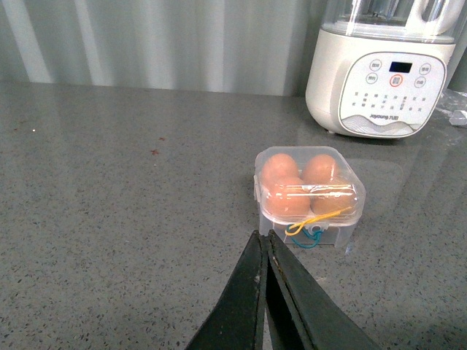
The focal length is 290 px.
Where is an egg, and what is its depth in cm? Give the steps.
Position in the image: (287, 200)
Edges: (265, 199), (309, 199)
Size in the image = 309 - 265 = 44 px
True size ≈ 3.9 cm
Depth = focal length * true size / size in the image = 290 * 3.9 / 44 = 25.7 cm
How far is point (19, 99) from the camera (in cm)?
63.0
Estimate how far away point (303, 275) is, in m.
0.08
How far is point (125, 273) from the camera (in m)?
0.25
